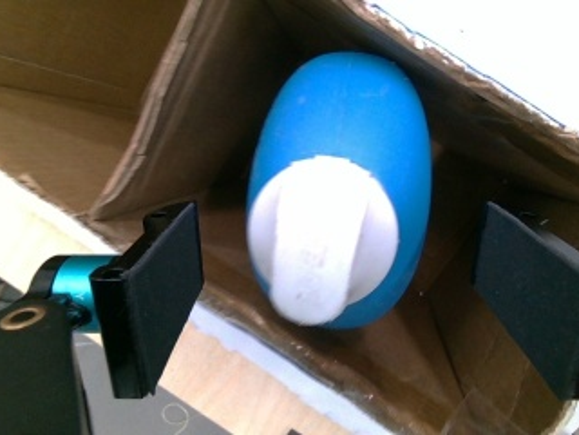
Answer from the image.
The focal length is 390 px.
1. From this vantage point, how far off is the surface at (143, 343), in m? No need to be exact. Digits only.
0.07
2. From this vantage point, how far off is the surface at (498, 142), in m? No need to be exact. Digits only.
0.15
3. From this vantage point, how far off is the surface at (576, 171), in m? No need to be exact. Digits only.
0.11
